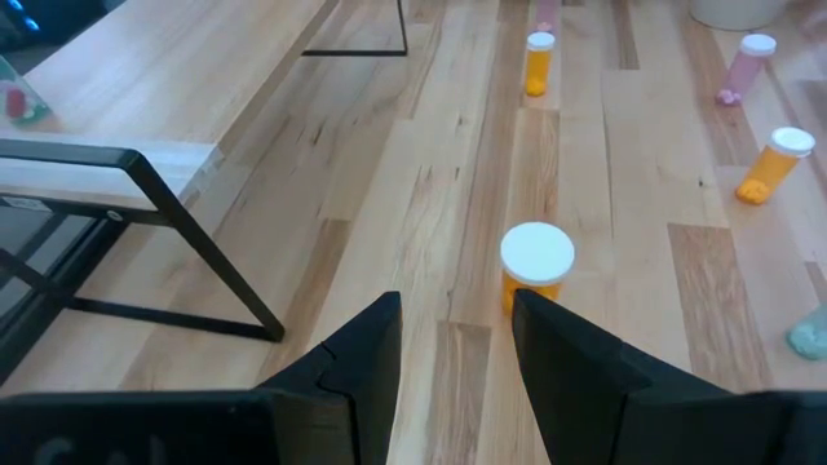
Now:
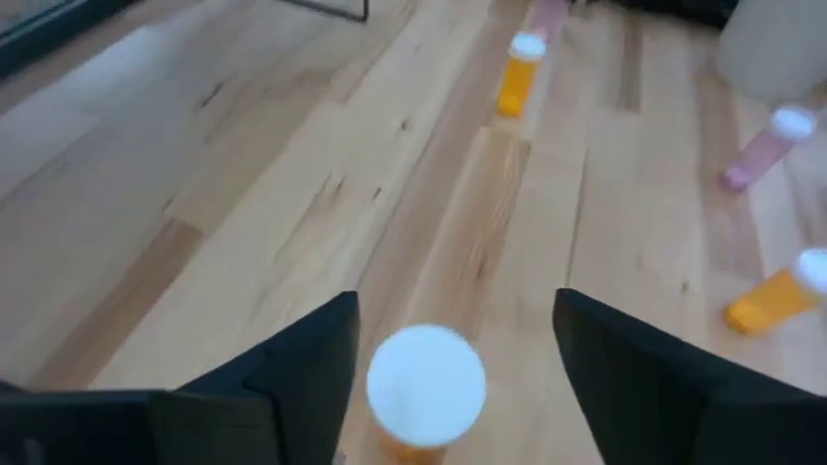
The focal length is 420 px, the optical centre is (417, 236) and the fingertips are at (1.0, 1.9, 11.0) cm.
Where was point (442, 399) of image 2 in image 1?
[550, 257]
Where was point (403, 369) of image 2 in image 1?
[522, 246]
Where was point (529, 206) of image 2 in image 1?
[569, 156]
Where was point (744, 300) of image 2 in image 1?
[747, 179]
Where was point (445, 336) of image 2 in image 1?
[542, 227]
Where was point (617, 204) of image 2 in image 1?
[636, 139]
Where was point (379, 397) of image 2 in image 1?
[509, 258]
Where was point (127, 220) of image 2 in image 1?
[296, 226]
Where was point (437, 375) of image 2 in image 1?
[543, 246]
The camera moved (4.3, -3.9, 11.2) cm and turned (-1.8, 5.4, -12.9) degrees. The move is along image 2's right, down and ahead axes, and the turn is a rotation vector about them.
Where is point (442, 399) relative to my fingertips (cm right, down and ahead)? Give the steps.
In image 1: (550, 257)
Lens distortion: small
Without the rotation = (550, 257) rotated by (1.8, -5.4, 12.9) degrees = (501, 268)
Parallax in y = 268 − 399 = -131 px
Pixels from centre = 268 − 236 = 32 px
Depth = (focal length × move down − pixels from centre × move ahead) / parallax = (420 × (-3.9) − 32 × 11.2) / (-131) = (-1638 − 358.4) / (-131) = -1996.4 / (-131) = 15.2 cm
Right of the camera = (x − centre x) × depth / focal length = (442 − 417) × 15.2 / 420 = 0.9 cm
Down from the camera = (y − centre y) × depth / focal length = (399 − 236) × 15.2 / 420 = 5.9 cm
Offset = (right, down, depth) − fingertips = (0.9, 5.9, 15.2) − (1.0, 1.9, 11.0) = (-0.1, 4.0, 4.2) cm
Between the fingers? no
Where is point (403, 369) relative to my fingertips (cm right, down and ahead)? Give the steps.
In image 1: (522, 246)
Lens distortion: small
Without the rotation = (522, 246) rotated by (1.8, -5.4, 12.9) degrees = (478, 251)
Parallax in y = 251 − 369 = -118 px
Pixels from centre = 251 − 236 = 15 px
Depth = (focal length × move down − pixels from centre × move ahead) / parallax = (420 × (-3.9) − 15 × 11.2) / (-118) = (-1638 − 168) / (-118) = -1806 / (-118) = 15.3 cm
Right of the camera = (x − centre x) × depth / focal length = (403 − 417) × 15.3 / 420 = -0.5 cm
Down from the camera = (y − centre y) × depth / focal length = (369 − 236) × 15.3 / 420 = 4.8 cm
Offset = (right, down, depth) − fingertips = (-0.5, 4.8, 15.3) − (1.0, 1.9, 11.0) = (-1.5, 2.9, 4.3) cm
Between the fingers? no
